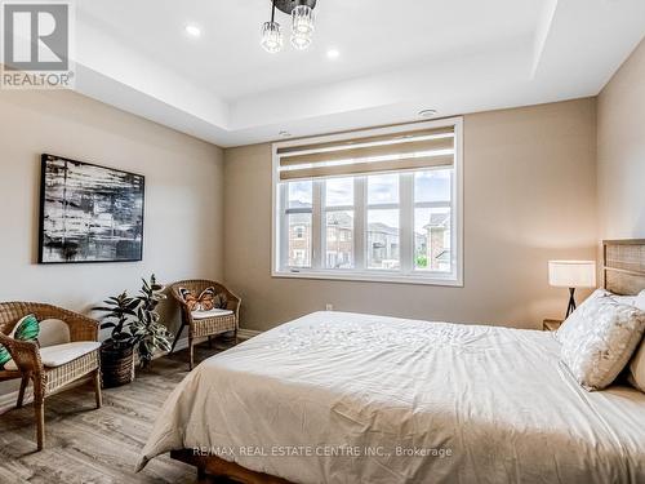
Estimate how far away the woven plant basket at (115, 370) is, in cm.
291.8
